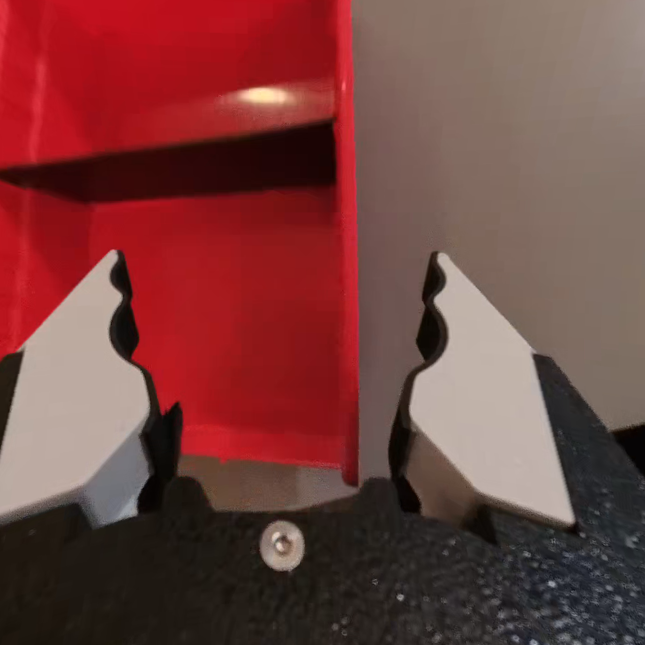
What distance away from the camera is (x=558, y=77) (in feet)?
0.696

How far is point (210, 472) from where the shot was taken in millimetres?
241

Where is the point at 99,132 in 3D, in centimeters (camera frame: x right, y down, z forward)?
(-16.8, -14.3, 24.8)

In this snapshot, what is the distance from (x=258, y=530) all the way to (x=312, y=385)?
17.3 cm

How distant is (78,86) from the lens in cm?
22.9

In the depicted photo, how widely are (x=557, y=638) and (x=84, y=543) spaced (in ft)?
0.188

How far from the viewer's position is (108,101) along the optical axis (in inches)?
9.90

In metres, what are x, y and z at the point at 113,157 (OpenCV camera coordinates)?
(-0.109, -0.085, 0.173)

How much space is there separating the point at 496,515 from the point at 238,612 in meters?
0.040

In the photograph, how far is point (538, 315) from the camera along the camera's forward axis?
21.3 cm

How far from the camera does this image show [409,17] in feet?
0.738

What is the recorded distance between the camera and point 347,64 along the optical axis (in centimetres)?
12.4

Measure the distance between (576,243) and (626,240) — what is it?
0.069 ft

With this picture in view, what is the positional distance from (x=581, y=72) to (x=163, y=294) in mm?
276

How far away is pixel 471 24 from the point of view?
0.720ft

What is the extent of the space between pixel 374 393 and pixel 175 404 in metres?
0.125

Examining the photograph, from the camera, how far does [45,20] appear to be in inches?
7.96

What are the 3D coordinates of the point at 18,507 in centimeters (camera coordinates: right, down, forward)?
(-4.7, 2.8, 5.5)
